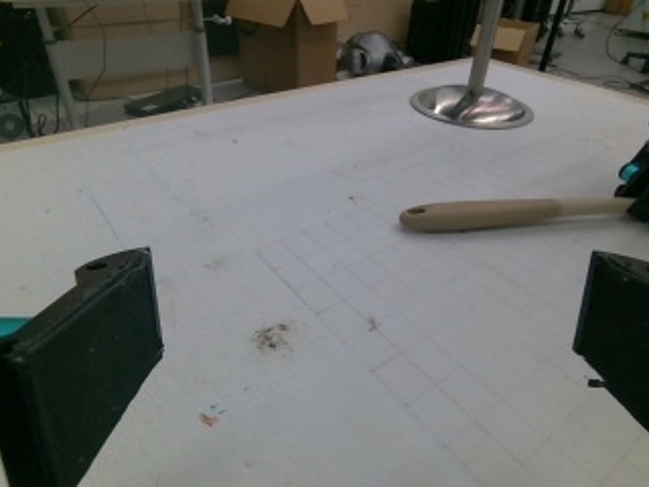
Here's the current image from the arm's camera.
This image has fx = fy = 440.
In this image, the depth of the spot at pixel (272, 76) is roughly 227.3 cm.
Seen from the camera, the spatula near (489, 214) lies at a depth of 31.4 cm.
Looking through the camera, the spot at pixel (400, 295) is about 26.2 cm away.
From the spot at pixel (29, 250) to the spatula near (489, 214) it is 31.4 cm.
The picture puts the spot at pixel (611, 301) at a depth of 9.2 cm.
